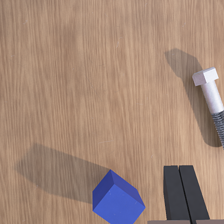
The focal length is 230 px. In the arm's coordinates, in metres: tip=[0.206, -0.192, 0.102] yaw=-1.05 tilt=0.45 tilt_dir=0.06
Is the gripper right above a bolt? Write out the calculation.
Bolt: pixel (216, 108)
Where the gripper would land: (140, 142)
Offset right in the picture: about 0.081 m
Offset up in the picture: about 0.035 m
Picture right, in the arm's axes = (cos(yaw), sin(yaw)) = (cos(-1.05), sin(-1.05)) = (0.498, -0.867)
Picture up, in the arm's axes = (-sin(yaw), cos(yaw)) = (0.867, 0.498)
Move = offset right * picture right + offset up * picture up = 0.081 * (0.498, -0.867) + 0.035 * (0.867, 0.498) = (0.071, -0.053) m
Target = tip + move = (0.206, -0.192) + (0.071, -0.053) = (0.277, -0.245) m
Distance to move = sqrt(0.071^2 + (-0.053)^2) = 0.089 m
Lined up (within 0.02 m)? 0.089 >= 0.02, so no
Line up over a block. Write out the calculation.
Block: pixel (117, 200)
Where the gripper would land: (140, 142)
Offset right in the picture: about -0.031 m
Offset up in the picture: about -0.042 m
Picture right, in the arm's axes = (cos(yaw), sin(yaw)) = (cos(-1.05), sin(-1.05)) = (0.498, -0.867)
Picture up, in the arm's axes = (-sin(yaw), cos(yaw)) = (0.867, 0.498)
Move = offset right * picture right + offset up * picture up = -0.031 * (0.498, -0.867) + (-0.042) * (0.867, 0.498) = (-0.052, 0.006) m
Target = tip + move = (0.206, -0.192) + (-0.052, 0.006) = (0.154, -0.186) m
Distance to move = sqrt((-0.052)^2 + 0.006^2) = 0.052 m
Lined up before the move (within 0.02 m)? 0.052 >= 0.02, so no
